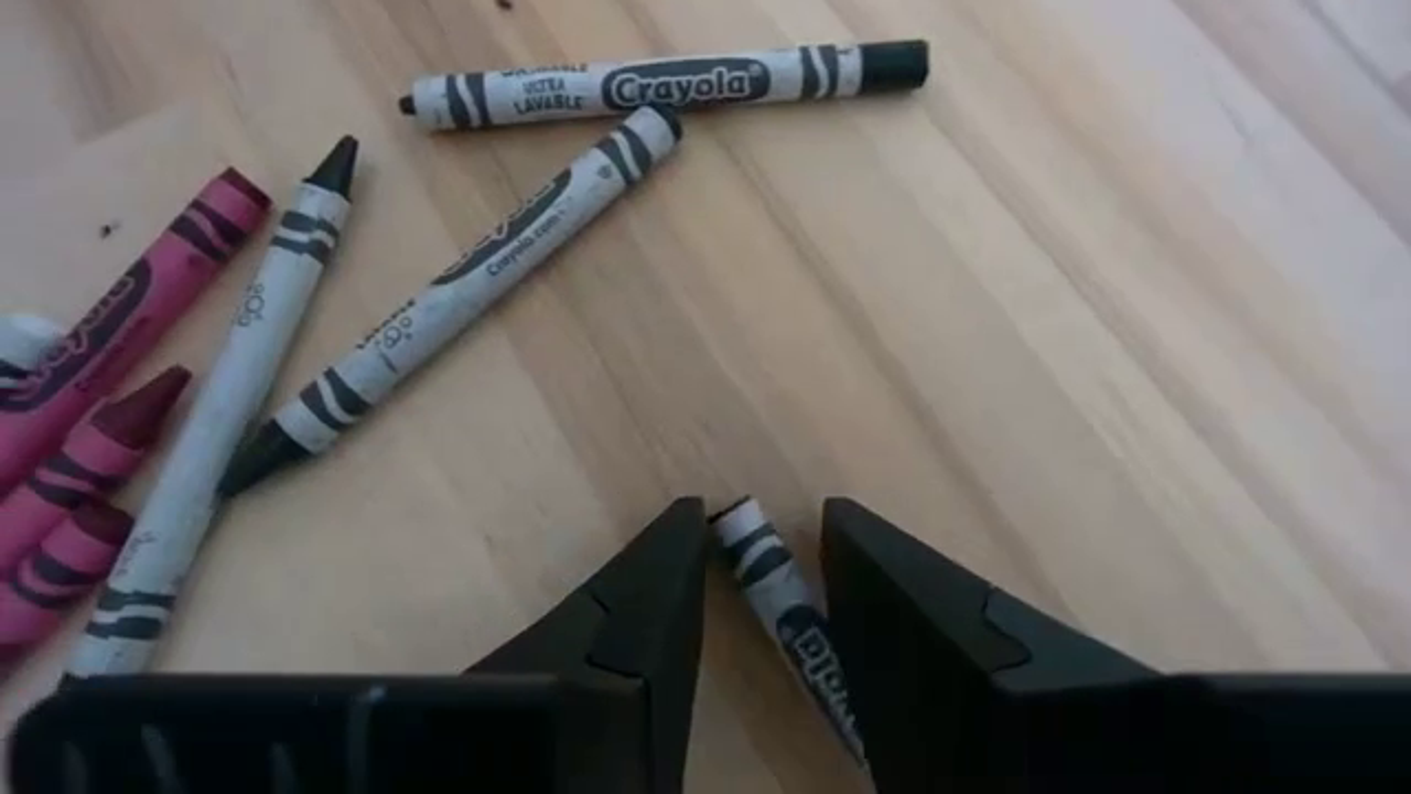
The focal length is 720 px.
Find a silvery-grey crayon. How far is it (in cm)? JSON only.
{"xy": [472, 100], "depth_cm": 11.8}
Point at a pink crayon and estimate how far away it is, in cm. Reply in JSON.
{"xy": [148, 298], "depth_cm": 11.0}
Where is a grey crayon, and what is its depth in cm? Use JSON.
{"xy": [777, 587], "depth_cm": 10.6}
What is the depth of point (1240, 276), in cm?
12.3
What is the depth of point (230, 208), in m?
0.113
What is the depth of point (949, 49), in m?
0.131
